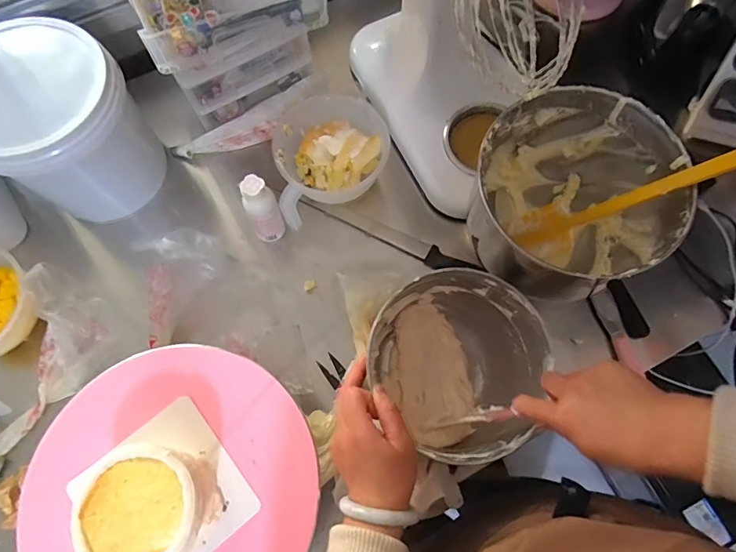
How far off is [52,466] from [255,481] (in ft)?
0.672

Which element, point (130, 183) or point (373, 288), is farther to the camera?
point (130, 183)

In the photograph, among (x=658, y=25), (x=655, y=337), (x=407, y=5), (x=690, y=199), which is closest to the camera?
(x=690, y=199)

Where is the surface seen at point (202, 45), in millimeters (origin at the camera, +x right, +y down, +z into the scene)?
(-174, -244, 488)

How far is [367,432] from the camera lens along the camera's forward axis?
1.373ft

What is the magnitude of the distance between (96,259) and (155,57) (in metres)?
0.473

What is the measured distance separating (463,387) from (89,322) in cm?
47.6

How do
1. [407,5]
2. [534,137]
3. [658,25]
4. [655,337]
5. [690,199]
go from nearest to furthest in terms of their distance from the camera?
1. [690,199]
2. [534,137]
3. [407,5]
4. [658,25]
5. [655,337]

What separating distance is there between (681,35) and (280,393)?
29.02 inches

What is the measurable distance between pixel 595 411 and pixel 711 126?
22.17 inches

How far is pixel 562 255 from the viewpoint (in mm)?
587

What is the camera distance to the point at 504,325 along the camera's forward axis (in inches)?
22.62

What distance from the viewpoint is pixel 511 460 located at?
3.796ft

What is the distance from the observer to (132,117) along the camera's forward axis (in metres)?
0.634

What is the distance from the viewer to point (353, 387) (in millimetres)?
451

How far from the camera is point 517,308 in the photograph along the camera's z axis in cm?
51.9

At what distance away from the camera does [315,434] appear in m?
0.564

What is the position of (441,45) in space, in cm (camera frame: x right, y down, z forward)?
(10.2, -31.5, 62.2)

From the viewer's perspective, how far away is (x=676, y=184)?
0.470 meters

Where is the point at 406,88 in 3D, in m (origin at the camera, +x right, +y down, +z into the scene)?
(0.059, -0.282, 0.682)

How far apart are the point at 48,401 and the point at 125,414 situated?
194 millimetres

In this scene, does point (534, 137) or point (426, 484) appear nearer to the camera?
point (426, 484)

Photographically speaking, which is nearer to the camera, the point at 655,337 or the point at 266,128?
the point at 266,128
